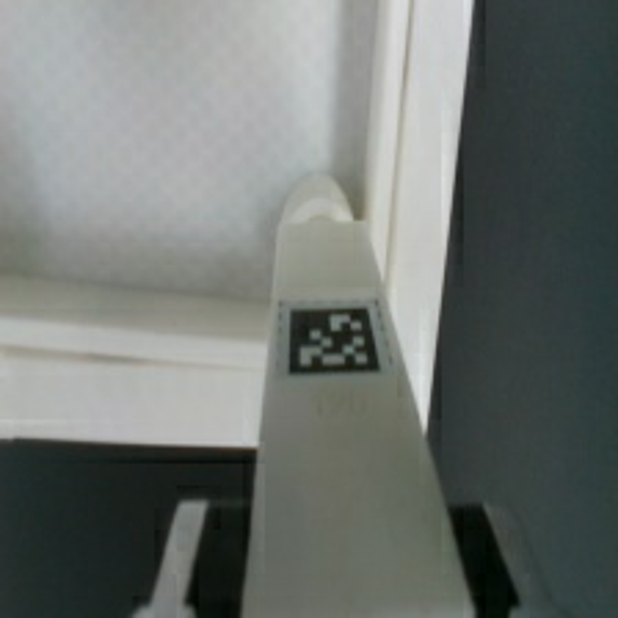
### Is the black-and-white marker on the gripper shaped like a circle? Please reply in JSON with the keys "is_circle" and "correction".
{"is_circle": false, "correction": "The marker is square-shaped, with a blocky black-and-white pattern."}

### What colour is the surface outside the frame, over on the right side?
It is a dark bluish grey.

### i need the depth for pixel (329, 282)
Answer in cm. Use a full sentence.
The camera is separated from pixel (329, 282) by 11 centimetres.

### How far does the camera sit from the spot at (166, 166)? Answer in cm. Use a full sentence.
The distance from the camera to the spot at (166, 166) is 19 centimetres.

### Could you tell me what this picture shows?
A pale gripper part with a square black-and-white marker reaches over the corner of a white-edged object with a light grey inner surface, against a dark background.

